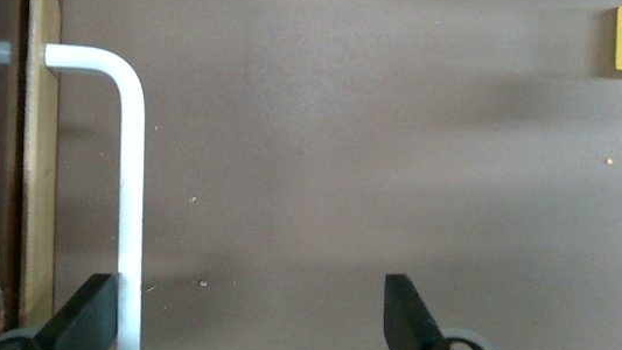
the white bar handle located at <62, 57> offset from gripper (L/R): 2.2 in left
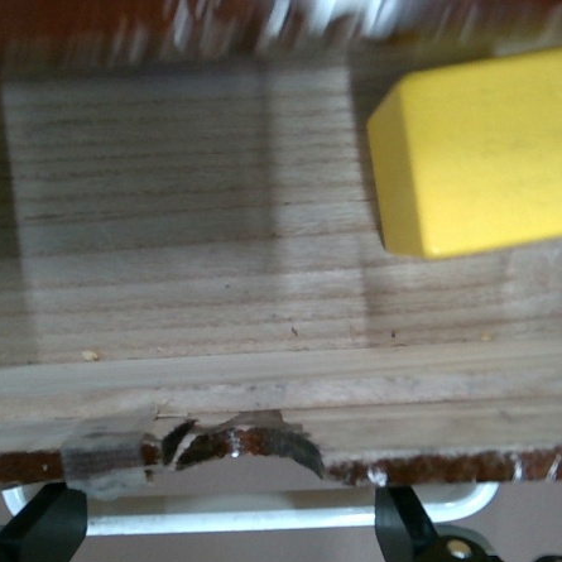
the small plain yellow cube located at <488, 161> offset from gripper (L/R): 3.1 in right
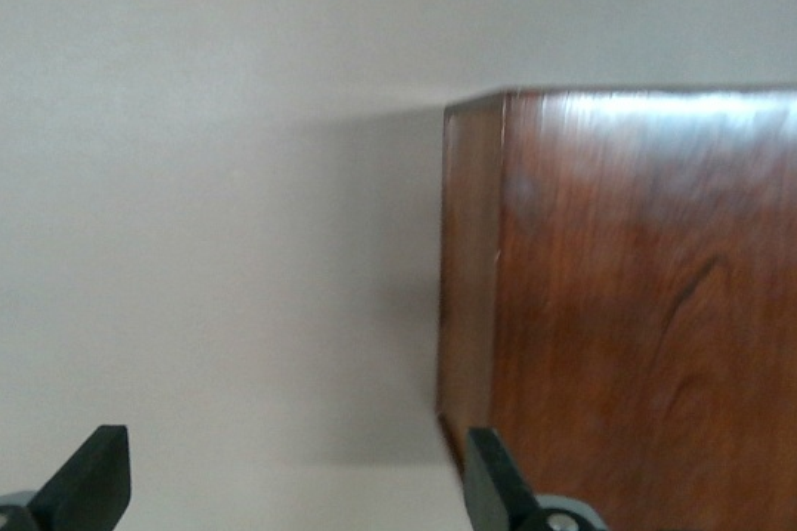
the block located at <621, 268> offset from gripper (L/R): 8.5 in right
